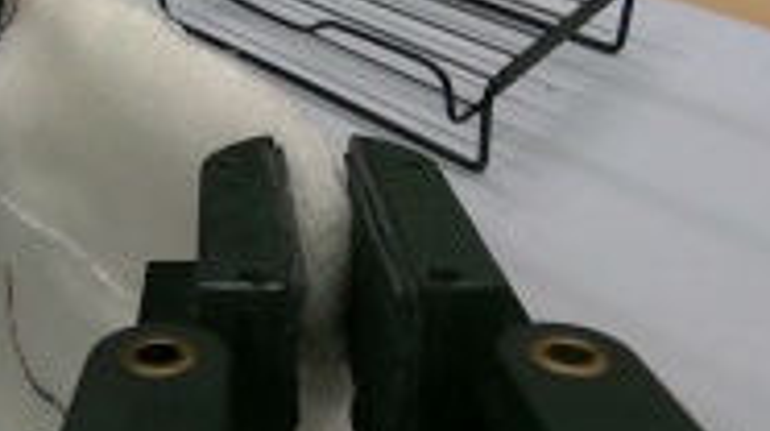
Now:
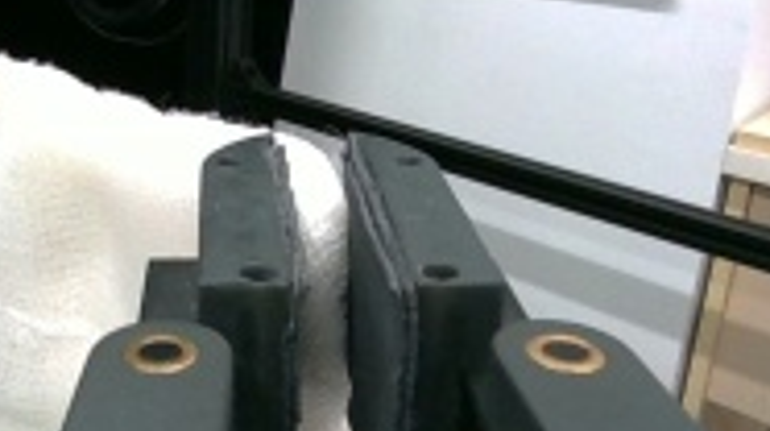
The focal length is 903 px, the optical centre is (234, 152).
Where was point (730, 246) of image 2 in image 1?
out of view
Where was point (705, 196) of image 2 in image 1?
out of view
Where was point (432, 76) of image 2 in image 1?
out of view
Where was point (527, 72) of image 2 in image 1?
out of view
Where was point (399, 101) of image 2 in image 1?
out of view
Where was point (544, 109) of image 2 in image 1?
out of view
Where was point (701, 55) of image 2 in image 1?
out of view
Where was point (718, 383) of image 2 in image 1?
out of view
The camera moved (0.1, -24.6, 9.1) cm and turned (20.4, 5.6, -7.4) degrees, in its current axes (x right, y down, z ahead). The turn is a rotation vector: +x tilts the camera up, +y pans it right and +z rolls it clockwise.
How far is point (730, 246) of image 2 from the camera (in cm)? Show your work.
Match in image 1: out of view, so can't triangulate
Depth by eye ≈ 94.1 cm
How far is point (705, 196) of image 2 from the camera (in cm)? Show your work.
Match in image 1: out of view, so can't triangulate
Depth by eye ≈ 123.9 cm
